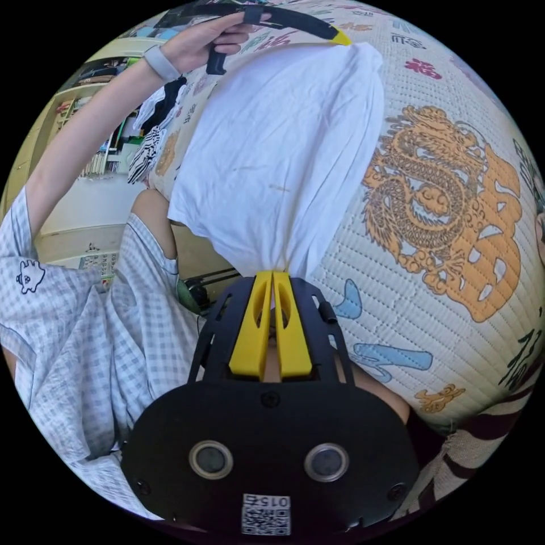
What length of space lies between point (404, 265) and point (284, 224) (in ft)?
0.351

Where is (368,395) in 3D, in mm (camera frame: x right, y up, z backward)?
(34, -43, -42)

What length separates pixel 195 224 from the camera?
0.218 metres

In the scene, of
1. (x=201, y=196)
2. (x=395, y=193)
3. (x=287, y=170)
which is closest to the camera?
(x=395, y=193)

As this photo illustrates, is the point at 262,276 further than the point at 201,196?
No

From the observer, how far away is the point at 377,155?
0.286 ft

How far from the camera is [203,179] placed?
184mm

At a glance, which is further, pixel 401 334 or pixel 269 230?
pixel 269 230

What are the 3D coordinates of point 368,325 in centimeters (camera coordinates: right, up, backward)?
(7.7, -4.0, -11.2)

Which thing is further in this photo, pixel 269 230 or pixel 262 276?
pixel 269 230

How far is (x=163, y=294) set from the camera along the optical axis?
0.284 meters

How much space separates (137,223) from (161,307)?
24.1 centimetres

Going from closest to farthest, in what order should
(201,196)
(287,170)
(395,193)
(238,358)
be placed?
(238,358)
(395,193)
(287,170)
(201,196)

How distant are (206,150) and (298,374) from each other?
0.877ft

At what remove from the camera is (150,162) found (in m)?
0.388

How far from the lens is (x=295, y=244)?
13.5 centimetres

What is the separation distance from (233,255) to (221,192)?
3.22 inches

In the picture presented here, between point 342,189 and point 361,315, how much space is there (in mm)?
102

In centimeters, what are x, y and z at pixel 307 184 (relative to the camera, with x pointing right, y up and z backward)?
(2.8, 7.6, -11.7)

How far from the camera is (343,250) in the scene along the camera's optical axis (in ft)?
0.391

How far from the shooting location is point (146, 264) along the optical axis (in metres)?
0.295

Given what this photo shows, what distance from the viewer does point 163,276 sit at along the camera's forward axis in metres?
0.325

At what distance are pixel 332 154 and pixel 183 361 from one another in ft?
1.002
